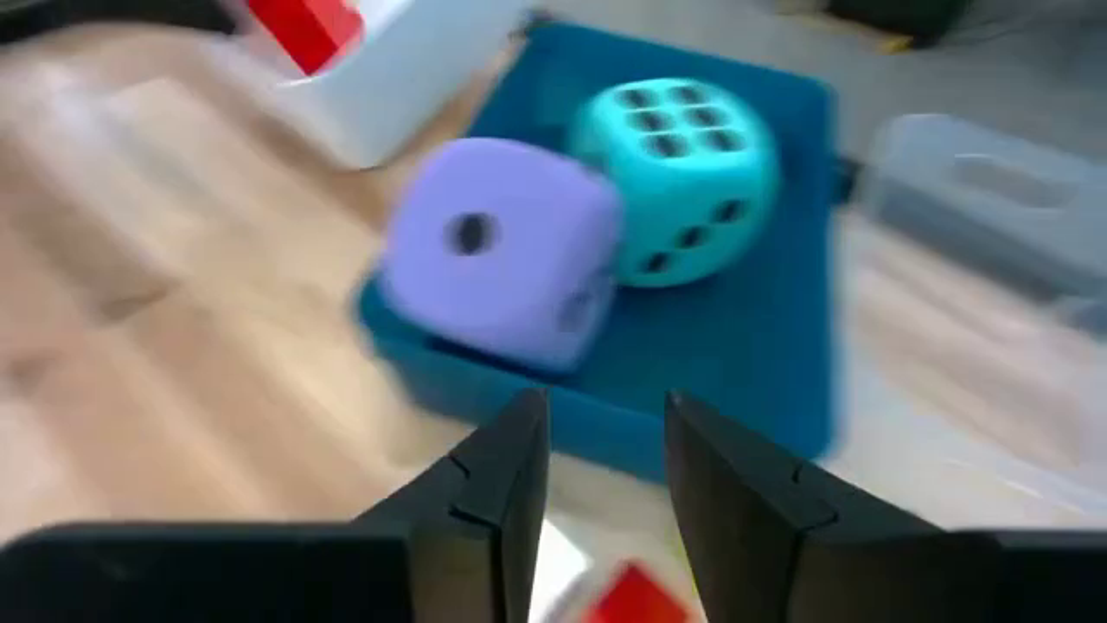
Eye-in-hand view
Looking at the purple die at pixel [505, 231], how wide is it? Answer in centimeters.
9.7
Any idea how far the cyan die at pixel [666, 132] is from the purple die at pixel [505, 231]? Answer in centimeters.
10.4
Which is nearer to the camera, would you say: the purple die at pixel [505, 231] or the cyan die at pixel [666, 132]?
purple die
